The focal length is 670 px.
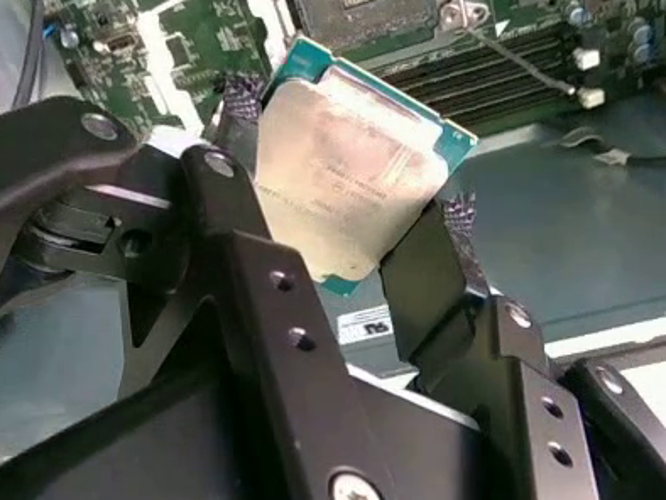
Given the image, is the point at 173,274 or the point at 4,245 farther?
the point at 173,274

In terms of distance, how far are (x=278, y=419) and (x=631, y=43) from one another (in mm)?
304

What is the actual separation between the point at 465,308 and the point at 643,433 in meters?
0.04

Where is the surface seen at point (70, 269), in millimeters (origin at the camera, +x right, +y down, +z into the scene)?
(-40, 3, 99)

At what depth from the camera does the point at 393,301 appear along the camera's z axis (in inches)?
5.95

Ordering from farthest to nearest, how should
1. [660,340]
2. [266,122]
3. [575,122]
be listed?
[575,122] > [660,340] > [266,122]

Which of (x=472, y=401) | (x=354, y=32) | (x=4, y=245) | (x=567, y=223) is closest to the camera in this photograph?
(x=4, y=245)

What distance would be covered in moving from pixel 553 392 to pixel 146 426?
2.44 inches

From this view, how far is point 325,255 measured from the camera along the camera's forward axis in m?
0.16

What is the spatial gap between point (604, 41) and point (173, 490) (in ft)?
1.01

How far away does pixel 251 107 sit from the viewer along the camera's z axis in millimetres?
133

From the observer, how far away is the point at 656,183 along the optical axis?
282 mm

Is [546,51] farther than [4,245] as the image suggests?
Yes

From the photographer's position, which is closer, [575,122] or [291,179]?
[291,179]

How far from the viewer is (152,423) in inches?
2.61

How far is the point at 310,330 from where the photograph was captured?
0.08m

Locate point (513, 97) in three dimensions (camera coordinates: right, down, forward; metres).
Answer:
(0.085, -0.073, 0.324)

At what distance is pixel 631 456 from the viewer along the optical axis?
0.10m

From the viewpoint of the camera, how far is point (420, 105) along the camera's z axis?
142mm

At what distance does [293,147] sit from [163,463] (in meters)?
0.09

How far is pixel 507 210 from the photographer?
298mm

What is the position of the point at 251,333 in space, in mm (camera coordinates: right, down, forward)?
(-9, 9, 76)

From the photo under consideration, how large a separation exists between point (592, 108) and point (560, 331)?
5.87 inches
